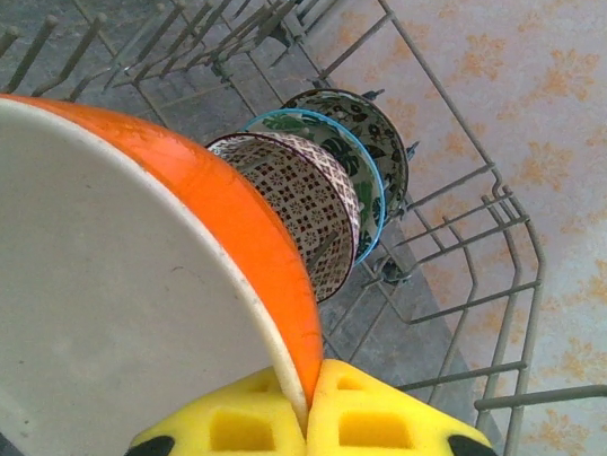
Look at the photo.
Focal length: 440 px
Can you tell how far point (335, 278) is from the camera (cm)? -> About 25.2 cm
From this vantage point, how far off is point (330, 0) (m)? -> About 0.589 m
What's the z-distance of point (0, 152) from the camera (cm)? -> About 9.8 cm
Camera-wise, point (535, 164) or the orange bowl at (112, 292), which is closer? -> The orange bowl at (112, 292)
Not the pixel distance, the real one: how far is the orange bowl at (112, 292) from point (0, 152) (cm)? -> About 5.6 cm
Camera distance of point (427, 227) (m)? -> About 0.532 m
